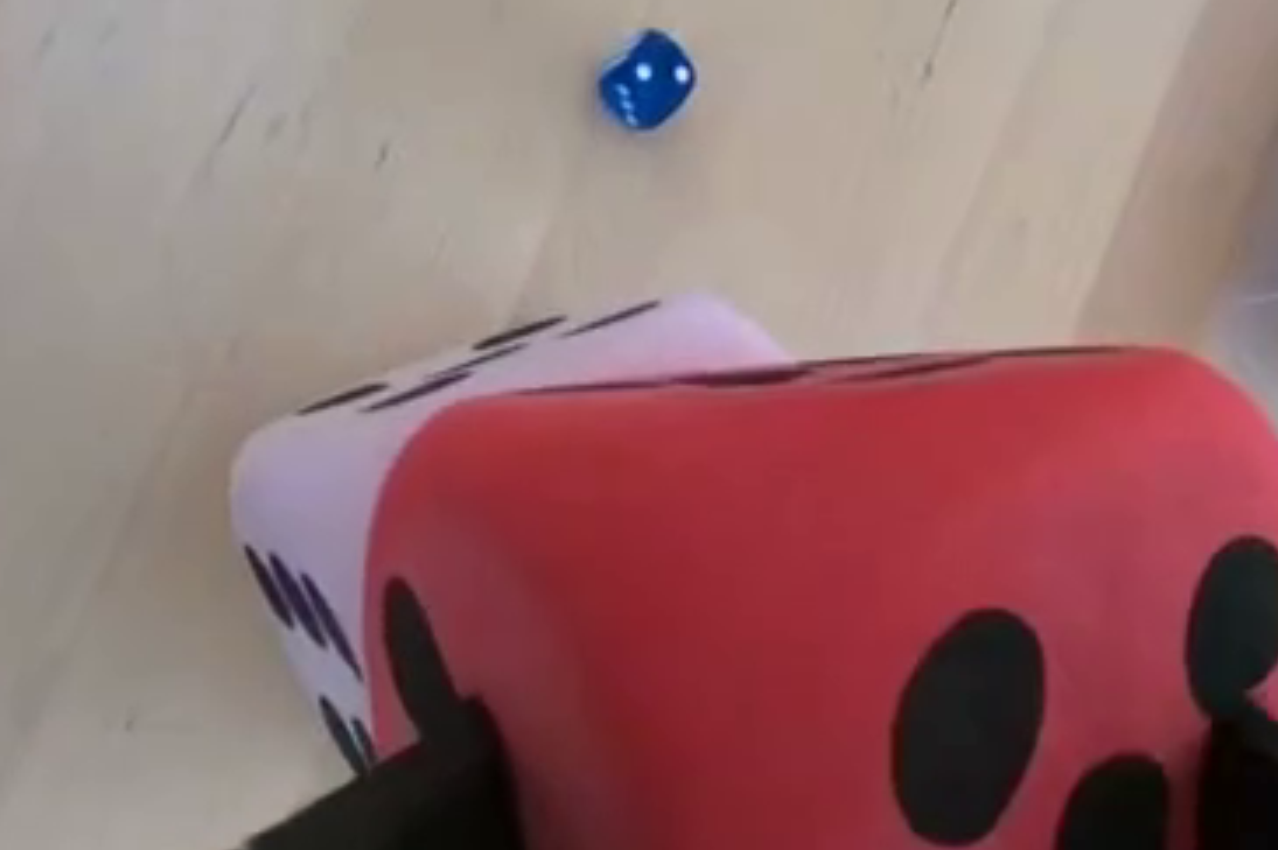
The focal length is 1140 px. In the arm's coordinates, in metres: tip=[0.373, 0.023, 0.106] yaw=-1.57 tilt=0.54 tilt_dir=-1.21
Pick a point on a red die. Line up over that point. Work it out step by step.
Red die: pixel (856, 739)
Where the gripper would land: (869, 751)
Gap right in the image: about -0.018 m
Gap up in the image: about 0.012 m
Image right, in the arm's axes = (cos(yaw), sin(yaw)) = (cos(-1.57), sin(-1.57)) = (0.001, -1.000)
Image up, in the arm's axes = (-sin(yaw), cos(yaw)) = (1.000, 0.001)
Move = gap right * image right + gap up * image up = -0.018 * (0.001, -1.000) + 0.012 * (1.000, 0.001) = (0.012, 0.018) m
New position = tip + move = (0.373, 0.023) + (0.012, 0.018) = (0.385, 0.041) m
Length of the move = sqrt(0.012^2 + 0.018^2) = 0.022 m
Lined up before moving (within 0.02 m)? 0.022 >= 0.02, so no
